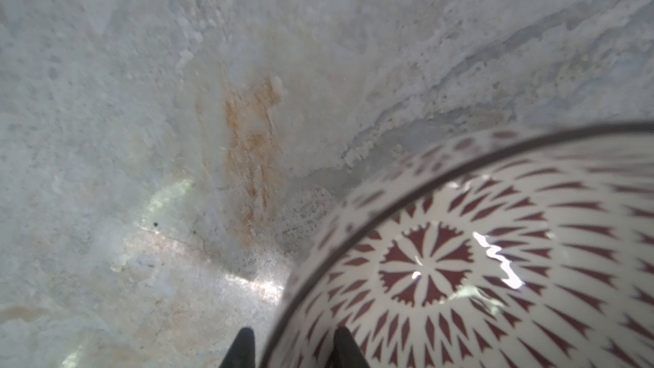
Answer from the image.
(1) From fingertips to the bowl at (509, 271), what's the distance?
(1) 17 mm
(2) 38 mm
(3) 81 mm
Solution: 3
